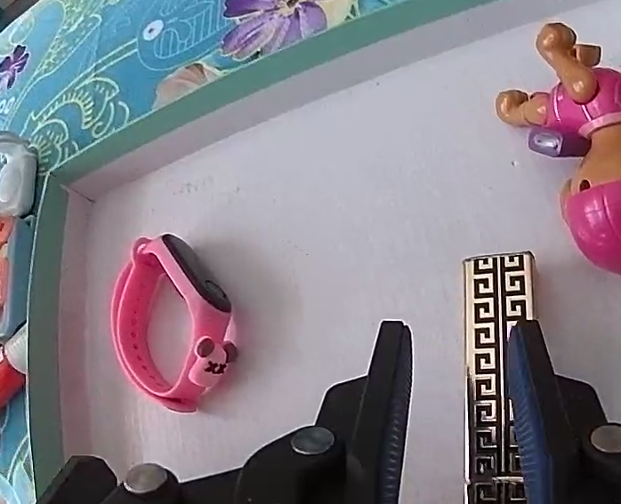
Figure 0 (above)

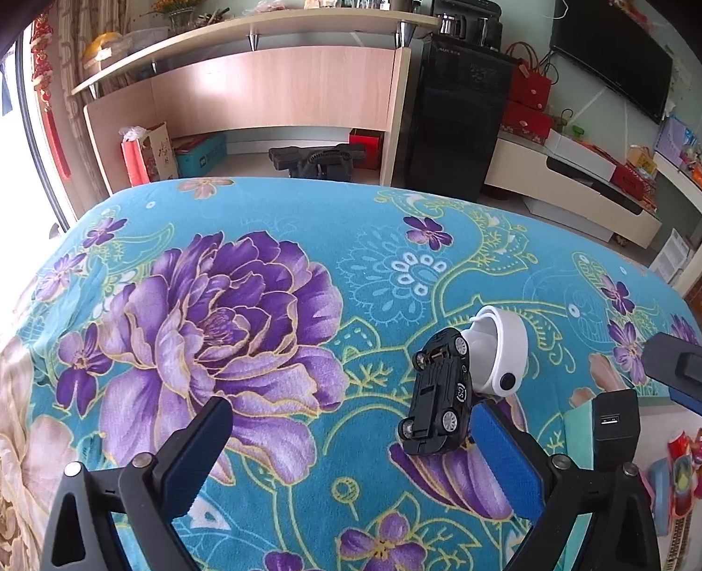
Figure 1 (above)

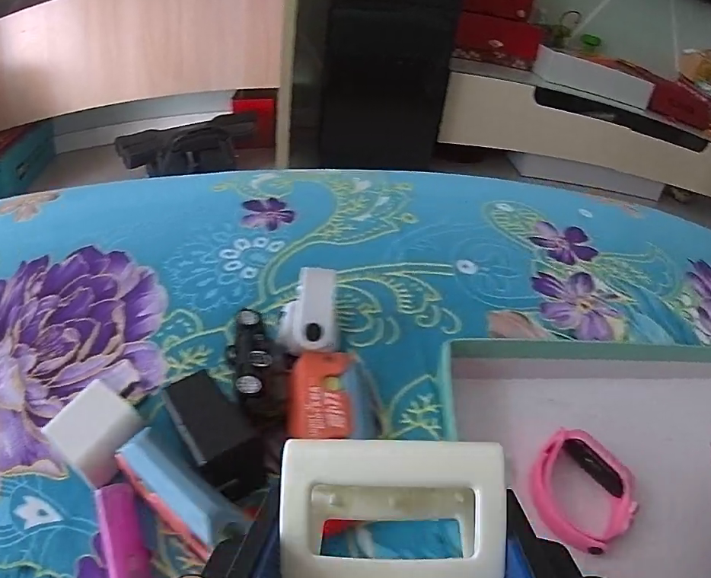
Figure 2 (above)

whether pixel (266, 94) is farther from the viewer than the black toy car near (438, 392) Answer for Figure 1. Yes.
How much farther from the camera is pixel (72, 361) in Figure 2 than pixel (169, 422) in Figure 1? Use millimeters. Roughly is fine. 122 mm.
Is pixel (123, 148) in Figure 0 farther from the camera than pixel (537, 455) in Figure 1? Yes.
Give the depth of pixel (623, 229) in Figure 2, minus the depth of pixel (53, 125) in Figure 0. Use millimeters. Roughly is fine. 95 mm.
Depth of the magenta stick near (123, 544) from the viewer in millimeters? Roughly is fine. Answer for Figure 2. 165 mm.
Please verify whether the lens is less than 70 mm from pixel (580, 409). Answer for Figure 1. No.
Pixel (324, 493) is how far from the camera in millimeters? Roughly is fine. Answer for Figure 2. 104 mm.
